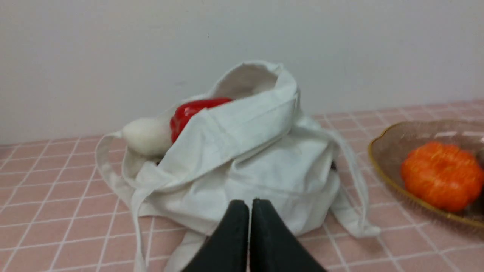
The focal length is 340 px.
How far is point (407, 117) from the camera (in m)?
0.62
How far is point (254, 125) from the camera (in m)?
0.30
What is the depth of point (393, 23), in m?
0.56
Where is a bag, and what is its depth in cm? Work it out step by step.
Location: (252, 151)
Opposite edges: (132, 214), (341, 137)
Size in the image = √((341 - 132)² + (214 - 137)²) = 223 px
Physical size ≈ 19.9 cm
Depth = focal length · physical size / size in the image = 340 · 19.9 / 223 = 30.3 cm
